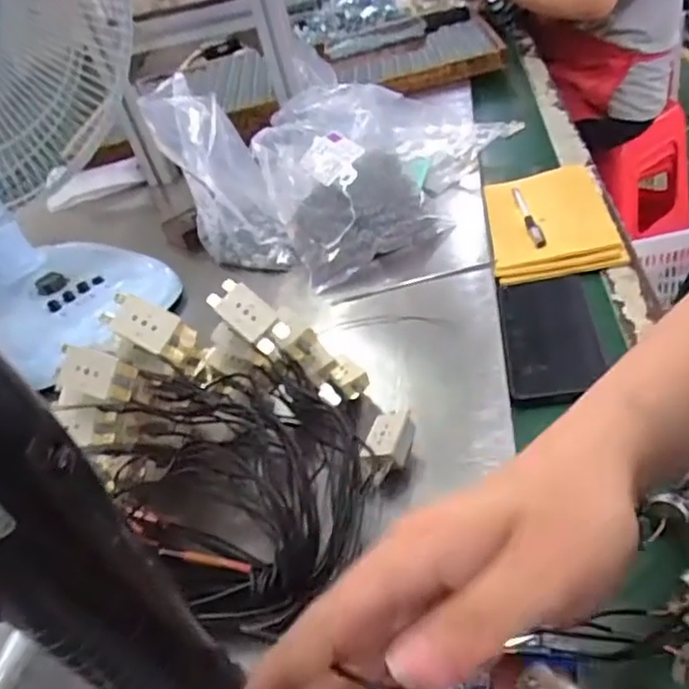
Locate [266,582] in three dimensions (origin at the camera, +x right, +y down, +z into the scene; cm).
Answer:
(-4.5, 13.8, 36.9)

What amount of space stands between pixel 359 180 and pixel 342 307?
14.8 cm

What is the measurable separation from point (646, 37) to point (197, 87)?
100.7 cm

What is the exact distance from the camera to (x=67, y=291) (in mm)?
697

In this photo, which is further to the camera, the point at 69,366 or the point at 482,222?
the point at 482,222

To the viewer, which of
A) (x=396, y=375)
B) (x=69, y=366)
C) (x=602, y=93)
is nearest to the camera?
(x=69, y=366)

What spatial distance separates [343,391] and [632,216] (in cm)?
172.6

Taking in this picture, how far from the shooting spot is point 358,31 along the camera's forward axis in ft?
5.402

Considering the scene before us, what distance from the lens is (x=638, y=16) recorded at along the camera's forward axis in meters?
1.381

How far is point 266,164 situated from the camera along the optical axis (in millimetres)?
782

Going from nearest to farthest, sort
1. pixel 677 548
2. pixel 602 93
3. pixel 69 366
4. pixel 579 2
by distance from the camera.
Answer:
pixel 677 548 → pixel 69 366 → pixel 579 2 → pixel 602 93

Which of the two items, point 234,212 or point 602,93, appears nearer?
point 234,212

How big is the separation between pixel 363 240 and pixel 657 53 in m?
1.172

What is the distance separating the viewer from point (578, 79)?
1.442m

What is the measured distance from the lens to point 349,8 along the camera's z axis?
176.1 centimetres

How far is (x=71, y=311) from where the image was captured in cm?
68.8

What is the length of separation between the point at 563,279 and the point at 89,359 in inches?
17.48

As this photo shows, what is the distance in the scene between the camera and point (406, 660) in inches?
7.34

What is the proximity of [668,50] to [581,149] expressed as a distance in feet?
2.734

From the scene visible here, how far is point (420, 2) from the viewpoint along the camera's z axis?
70.32 inches

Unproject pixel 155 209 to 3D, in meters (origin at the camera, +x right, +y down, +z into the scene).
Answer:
(-0.339, -0.241, 1.172)

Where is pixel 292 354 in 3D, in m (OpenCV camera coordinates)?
(-0.037, 0.008, 0.470)

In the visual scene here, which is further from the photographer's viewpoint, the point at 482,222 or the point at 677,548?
the point at 482,222
